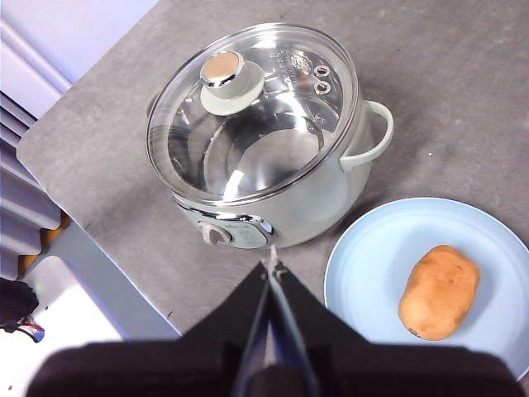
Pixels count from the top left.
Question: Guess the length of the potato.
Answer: 88 mm

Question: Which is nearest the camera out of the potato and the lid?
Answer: the potato

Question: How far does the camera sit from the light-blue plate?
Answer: 412 mm

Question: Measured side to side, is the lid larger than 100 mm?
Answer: yes

